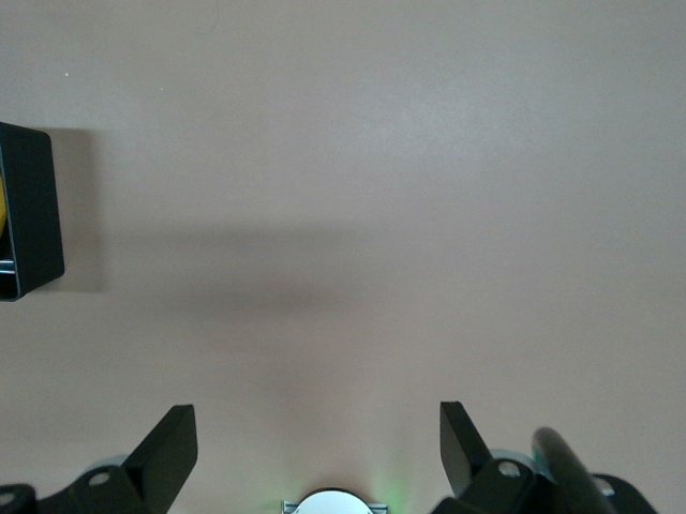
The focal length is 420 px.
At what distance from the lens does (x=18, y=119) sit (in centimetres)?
60.5

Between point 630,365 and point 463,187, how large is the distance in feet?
1.281

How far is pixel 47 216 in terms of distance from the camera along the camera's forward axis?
60.0 cm

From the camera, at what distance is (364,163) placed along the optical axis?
1.971 ft

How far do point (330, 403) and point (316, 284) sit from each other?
20.5 centimetres

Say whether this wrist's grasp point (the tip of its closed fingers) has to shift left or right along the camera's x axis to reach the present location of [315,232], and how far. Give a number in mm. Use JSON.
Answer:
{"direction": "left", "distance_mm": 34}

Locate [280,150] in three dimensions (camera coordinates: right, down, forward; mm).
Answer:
(-95, -157, 602)

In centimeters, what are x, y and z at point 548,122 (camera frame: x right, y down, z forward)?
(28.4, -19.1, 57.8)

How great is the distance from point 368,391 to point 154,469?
1.926ft

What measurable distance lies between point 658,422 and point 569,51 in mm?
592

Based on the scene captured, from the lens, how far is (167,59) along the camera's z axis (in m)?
0.583

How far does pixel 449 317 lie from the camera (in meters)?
0.644

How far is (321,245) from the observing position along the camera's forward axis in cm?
62.9

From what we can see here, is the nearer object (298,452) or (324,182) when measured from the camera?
(324,182)

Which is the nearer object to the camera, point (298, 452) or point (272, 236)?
point (272, 236)

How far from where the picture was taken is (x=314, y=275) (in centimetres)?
63.9

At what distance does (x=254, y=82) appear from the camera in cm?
58.4

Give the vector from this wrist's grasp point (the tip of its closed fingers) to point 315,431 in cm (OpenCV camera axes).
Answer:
(-4.0, 23.1, 53.3)

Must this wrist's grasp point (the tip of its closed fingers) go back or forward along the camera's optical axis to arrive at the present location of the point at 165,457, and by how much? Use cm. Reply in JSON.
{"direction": "back", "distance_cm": 4.0}

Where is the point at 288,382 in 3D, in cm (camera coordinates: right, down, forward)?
(-9.3, 20.4, 67.9)

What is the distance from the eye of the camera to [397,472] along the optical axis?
0.706 meters

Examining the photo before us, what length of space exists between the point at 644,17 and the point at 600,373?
1.680 ft

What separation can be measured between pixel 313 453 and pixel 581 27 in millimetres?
759

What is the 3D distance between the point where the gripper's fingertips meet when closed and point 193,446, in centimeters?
4.7
